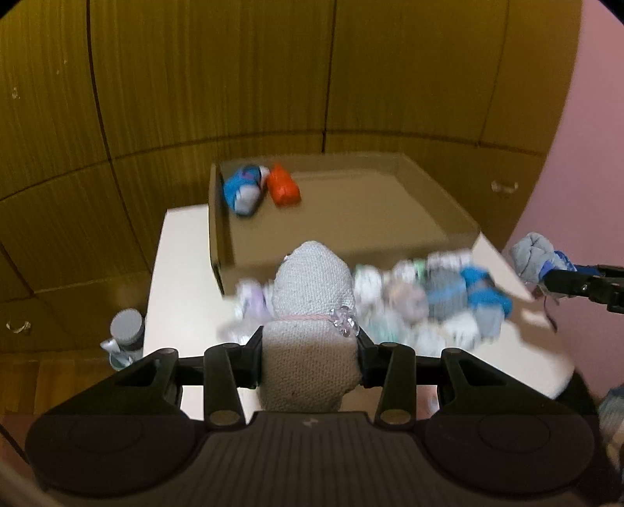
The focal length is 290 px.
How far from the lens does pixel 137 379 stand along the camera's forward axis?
0.246 feet

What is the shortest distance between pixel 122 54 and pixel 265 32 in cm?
18.1

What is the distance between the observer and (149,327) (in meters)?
0.239

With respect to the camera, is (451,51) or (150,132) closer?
(150,132)

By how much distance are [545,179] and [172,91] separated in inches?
35.04

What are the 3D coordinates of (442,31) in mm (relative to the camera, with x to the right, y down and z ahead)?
(227, -403, 339)

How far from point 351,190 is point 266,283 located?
22.9 cm

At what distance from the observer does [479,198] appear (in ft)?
2.078

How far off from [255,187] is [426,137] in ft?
1.146

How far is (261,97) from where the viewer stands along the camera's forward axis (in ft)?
1.134

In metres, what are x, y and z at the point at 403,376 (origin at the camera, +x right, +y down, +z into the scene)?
(0.028, 0.033, 0.079)

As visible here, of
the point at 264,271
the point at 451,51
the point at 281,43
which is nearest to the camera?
the point at 264,271

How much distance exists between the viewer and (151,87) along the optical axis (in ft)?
0.860

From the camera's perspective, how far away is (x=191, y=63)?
0.269m

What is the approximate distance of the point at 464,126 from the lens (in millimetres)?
489

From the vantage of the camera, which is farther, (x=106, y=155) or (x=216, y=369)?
(x=106, y=155)

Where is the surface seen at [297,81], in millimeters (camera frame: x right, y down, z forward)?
(-19, -259, 352)

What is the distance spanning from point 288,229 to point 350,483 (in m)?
0.320

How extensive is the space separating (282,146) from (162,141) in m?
0.180

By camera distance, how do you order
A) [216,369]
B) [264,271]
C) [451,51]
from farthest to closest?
[451,51] → [264,271] → [216,369]

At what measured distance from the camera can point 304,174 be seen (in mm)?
434

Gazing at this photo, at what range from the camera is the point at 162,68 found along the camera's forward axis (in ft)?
0.831

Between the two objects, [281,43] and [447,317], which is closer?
[447,317]
